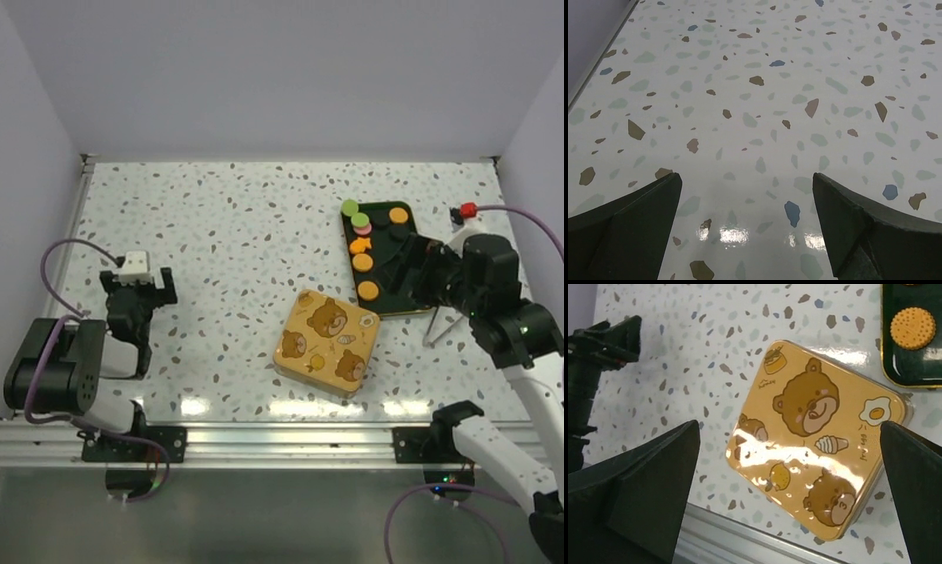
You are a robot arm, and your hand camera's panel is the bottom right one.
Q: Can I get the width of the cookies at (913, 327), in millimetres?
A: 48 mm.
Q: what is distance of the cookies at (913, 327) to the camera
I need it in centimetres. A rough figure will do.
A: 35 cm.
